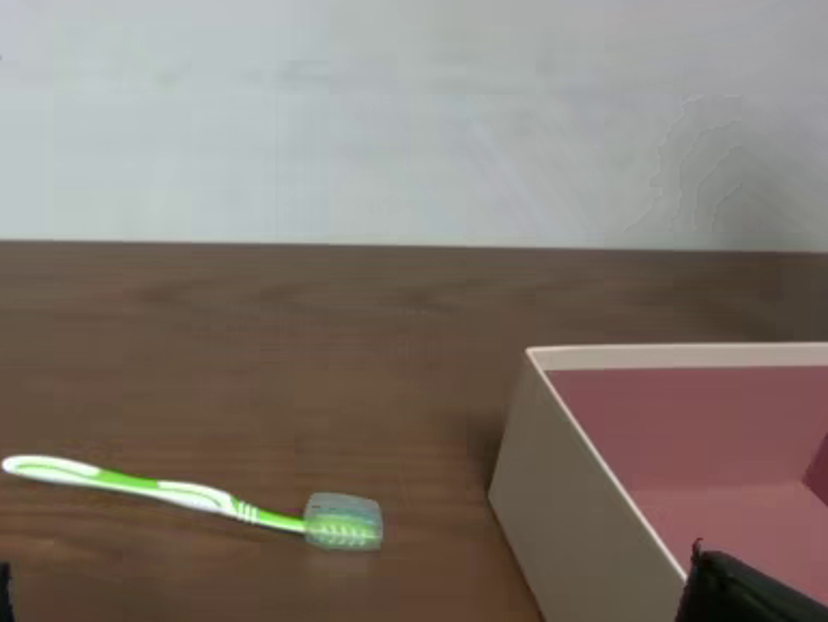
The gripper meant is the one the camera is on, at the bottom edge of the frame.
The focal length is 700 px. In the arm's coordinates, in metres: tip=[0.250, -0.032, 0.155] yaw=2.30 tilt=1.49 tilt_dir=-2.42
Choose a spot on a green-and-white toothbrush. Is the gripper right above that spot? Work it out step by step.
Green-and-white toothbrush: pixel (340, 524)
Going straight down, the gripper lands: below the picture
Error right in the picture: about 0.020 m
Error up in the picture: about 0.169 m
Picture right, in the arm's axes = (cos(yaw), sin(yaw)) = (cos(2.30), sin(2.30)) = (-0.666, 0.746)
Picture up, in the arm's axes = (-sin(yaw), cos(yaw)) = (-0.746, -0.666)
Move = error right * picture right + error up * picture up = 0.020 * (-0.666, 0.746) + 0.169 * (-0.746, -0.666) = (-0.139, -0.098) m
New position = tip + move = (0.250, -0.032) + (-0.139, -0.098) = (0.111, -0.130) m
Length of the move = sqrt((-0.139)^2 + (-0.098)^2) = 0.170 m
Lined up (within 0.02 m)? 0.170 >= 0.02, so no
